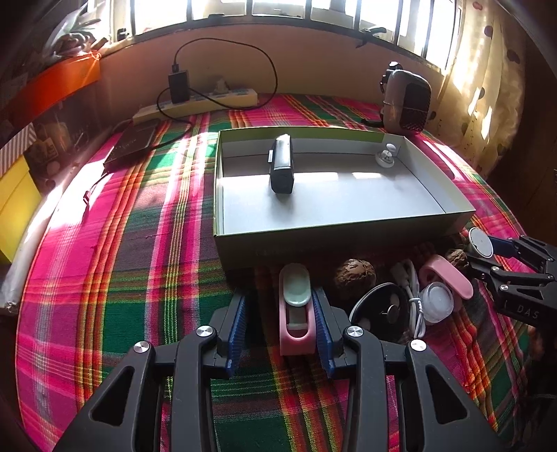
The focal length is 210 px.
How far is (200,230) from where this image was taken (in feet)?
0.520

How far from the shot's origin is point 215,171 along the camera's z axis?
14.9 cm

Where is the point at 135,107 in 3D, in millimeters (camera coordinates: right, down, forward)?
(-353, -320, 372)

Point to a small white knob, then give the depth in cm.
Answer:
(385,156), 22.2 cm

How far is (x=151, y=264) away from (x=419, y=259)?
0.690 feet

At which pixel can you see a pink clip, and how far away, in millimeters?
(448, 276), 115 millimeters

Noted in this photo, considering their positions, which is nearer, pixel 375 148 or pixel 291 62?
pixel 375 148

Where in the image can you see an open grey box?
(223, 195)

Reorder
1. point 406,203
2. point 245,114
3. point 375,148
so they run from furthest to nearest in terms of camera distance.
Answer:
point 245,114 > point 375,148 > point 406,203

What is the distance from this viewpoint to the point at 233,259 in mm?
129

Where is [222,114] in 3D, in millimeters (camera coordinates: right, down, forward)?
(-101, -220, 332)

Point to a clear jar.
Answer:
(437,300)

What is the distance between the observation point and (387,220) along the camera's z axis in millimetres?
127

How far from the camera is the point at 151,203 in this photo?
0.179 meters

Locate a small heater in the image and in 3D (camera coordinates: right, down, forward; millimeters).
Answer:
[407,101], at (227, -239, 273)

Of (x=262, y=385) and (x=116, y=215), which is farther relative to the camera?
(x=116, y=215)

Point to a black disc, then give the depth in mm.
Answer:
(381, 309), 105 mm

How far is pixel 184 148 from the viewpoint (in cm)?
24.5

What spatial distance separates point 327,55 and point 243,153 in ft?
1.422

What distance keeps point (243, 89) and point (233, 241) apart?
41.7 cm

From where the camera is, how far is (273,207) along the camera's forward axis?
0.176 meters

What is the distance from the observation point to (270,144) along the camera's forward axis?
8.69 inches

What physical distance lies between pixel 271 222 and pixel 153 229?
0.098 metres
